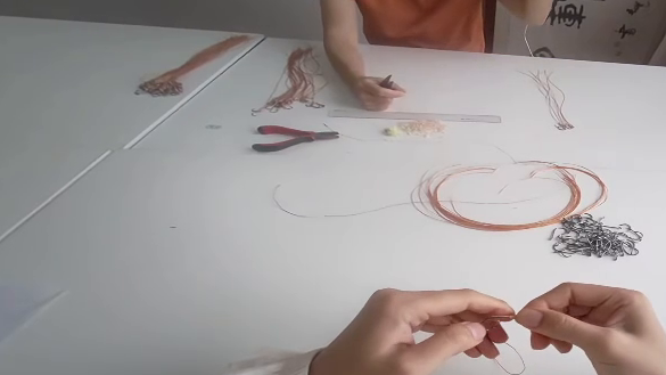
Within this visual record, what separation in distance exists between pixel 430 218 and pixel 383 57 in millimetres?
694

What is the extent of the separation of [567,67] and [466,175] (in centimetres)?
60.4

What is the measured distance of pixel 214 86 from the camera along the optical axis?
2.954ft

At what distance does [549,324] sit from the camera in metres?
0.17

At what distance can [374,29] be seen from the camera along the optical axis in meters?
1.02

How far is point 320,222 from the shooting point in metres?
0.52

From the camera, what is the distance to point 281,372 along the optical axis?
22.6 centimetres

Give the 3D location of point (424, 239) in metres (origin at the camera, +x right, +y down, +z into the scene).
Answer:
(0.101, 0.082, 0.448)

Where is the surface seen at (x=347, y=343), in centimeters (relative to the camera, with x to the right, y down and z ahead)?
(0.3, 11.4, 20.4)

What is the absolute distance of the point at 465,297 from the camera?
202mm

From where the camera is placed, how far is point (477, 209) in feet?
1.54

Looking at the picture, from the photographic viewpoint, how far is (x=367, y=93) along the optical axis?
0.71 m

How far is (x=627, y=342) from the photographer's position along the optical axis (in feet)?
0.46

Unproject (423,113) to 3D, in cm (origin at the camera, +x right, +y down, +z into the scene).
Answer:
(16.1, -18.5, 72.3)
